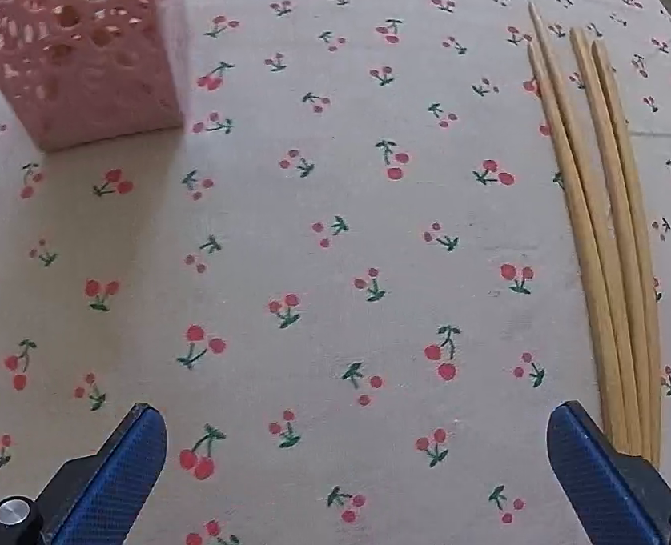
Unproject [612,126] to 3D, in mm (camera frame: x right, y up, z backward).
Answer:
(133, 71, -205)

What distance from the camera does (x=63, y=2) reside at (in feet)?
0.382

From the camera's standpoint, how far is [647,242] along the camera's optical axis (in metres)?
0.181

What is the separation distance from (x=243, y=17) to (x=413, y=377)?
0.183 meters

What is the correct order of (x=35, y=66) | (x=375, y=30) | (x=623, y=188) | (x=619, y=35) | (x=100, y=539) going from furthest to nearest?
(x=619, y=35), (x=375, y=30), (x=623, y=188), (x=35, y=66), (x=100, y=539)

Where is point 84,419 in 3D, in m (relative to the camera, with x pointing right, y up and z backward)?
(-0.084, -0.049, -0.145)

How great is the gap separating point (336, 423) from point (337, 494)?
0.075 feet

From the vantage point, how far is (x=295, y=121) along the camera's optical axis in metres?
0.193

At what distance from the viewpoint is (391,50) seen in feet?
0.694

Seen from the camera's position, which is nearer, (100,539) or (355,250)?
(100,539)

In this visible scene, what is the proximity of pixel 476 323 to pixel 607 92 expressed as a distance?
0.147 meters

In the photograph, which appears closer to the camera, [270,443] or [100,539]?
[100,539]

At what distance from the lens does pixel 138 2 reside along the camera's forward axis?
127 millimetres

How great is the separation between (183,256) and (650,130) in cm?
23.0

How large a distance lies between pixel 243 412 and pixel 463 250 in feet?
0.313

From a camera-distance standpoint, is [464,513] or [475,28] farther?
[475,28]

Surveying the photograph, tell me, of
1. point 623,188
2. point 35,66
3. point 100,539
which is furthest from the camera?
point 623,188

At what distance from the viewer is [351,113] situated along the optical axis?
19.6cm

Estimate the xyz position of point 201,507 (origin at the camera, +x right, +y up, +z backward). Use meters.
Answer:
(-0.043, -0.073, -0.139)

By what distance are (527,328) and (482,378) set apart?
26 mm

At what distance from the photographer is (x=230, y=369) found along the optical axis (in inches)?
6.12

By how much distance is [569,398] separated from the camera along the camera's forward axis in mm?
158

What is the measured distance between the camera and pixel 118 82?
0.157 meters
